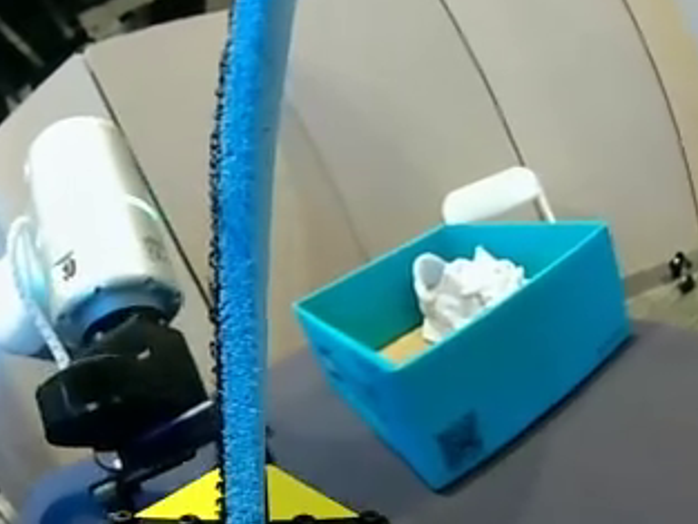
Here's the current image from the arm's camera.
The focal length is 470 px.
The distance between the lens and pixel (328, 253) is 75.5 inches.
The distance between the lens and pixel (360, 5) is 71.1 inches.
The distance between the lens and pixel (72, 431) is 7.9 inches.
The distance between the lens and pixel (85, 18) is 174.3 inches.
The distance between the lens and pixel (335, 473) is 19.6 inches.
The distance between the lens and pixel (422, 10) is 71.2 inches.
